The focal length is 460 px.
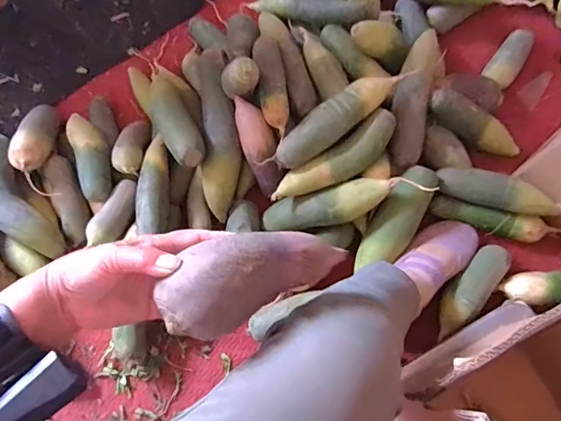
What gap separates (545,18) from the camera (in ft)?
2.962

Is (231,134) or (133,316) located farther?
(231,134)

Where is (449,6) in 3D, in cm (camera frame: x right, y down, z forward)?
(31.9, -38.6, 88.3)

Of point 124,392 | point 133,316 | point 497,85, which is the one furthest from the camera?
point 497,85

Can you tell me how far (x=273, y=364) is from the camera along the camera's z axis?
1.059 feet

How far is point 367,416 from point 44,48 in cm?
95.0

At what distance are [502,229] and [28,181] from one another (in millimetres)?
764

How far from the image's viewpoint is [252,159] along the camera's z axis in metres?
0.734

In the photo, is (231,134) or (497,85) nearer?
(231,134)

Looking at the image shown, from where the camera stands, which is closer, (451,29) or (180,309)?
(180,309)

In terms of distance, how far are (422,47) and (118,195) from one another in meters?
0.543

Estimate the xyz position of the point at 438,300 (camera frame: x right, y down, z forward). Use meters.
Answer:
(0.250, 0.143, 0.739)

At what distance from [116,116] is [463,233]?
0.632 m

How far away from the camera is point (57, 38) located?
0.942 meters

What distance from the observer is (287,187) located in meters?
0.714

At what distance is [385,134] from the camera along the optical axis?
0.714 meters

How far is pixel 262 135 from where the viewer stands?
72.1cm

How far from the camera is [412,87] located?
73.2 centimetres

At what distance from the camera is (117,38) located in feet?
3.182

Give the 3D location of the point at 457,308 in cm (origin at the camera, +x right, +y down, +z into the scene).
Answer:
(26.5, 14.8, 70.3)

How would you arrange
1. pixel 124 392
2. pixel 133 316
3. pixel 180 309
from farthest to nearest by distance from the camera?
1. pixel 124 392
2. pixel 133 316
3. pixel 180 309

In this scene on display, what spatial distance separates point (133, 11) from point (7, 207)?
0.525m
